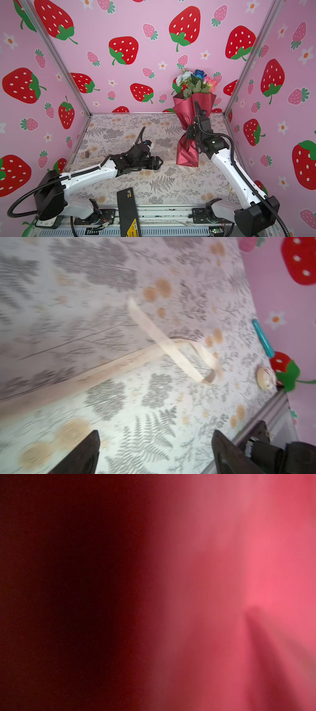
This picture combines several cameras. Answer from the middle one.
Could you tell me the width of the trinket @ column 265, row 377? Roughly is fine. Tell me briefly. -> 64 millimetres or so.
